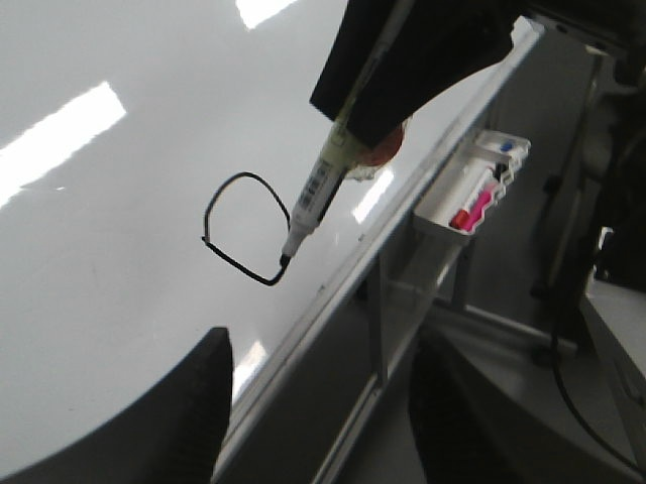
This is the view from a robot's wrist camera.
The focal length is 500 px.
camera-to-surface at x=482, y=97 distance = 0.600 m
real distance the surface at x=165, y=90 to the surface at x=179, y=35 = 0.058 m
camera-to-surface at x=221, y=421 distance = 0.103 m
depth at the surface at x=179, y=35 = 0.413 m
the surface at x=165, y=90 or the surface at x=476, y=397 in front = the surface at x=476, y=397
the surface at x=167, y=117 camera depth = 0.378 m
